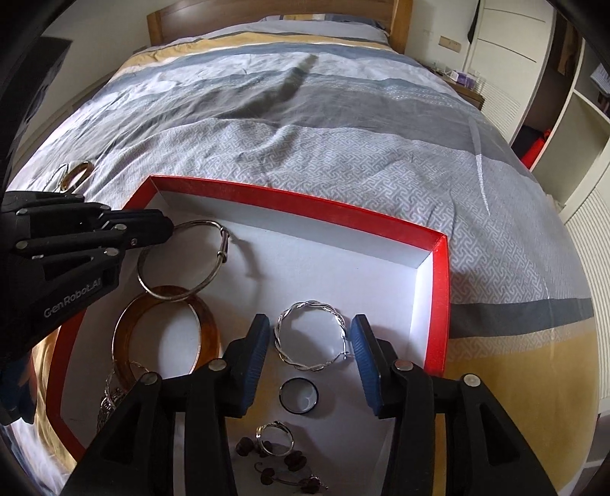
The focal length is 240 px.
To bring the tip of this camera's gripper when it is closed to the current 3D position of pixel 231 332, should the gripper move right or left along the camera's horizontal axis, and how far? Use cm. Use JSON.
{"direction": "left", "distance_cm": 4.3}

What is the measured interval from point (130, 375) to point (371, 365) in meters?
0.137

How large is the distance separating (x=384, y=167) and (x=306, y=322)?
0.139 metres

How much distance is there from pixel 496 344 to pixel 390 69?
0.620 m

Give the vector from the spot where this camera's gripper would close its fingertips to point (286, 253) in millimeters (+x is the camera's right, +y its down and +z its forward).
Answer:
(-16, -41, 11)

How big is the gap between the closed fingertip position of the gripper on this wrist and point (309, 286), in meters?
0.022

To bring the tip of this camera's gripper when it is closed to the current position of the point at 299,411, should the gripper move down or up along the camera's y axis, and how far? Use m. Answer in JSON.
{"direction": "down", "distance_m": 0.039}

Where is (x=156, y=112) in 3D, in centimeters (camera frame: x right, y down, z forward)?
(-26.7, -25.5, 28.1)

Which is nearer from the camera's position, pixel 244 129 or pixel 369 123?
pixel 244 129

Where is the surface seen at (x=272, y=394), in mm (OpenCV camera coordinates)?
(-19, 68, 105)

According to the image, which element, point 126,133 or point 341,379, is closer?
point 341,379

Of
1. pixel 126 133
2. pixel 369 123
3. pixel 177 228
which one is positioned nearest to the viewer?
pixel 177 228

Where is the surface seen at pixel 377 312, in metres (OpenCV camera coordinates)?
(0.037, 0.029, 0.123)

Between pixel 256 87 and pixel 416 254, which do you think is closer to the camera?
pixel 416 254

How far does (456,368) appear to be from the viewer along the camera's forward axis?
0.101 metres

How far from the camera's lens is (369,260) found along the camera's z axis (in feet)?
0.449

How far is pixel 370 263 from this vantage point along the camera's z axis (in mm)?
136

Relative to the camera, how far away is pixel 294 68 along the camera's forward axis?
1.128 feet

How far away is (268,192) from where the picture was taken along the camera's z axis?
0.123m

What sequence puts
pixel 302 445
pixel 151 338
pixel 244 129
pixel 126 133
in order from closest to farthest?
pixel 302 445, pixel 151 338, pixel 244 129, pixel 126 133

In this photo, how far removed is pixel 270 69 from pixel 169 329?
50.4cm

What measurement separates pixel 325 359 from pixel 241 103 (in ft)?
0.956

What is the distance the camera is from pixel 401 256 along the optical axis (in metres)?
0.130

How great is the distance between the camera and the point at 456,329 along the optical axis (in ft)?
0.368

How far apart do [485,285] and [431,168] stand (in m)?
0.118

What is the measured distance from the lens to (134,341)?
0.367ft

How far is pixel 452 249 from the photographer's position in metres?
0.136
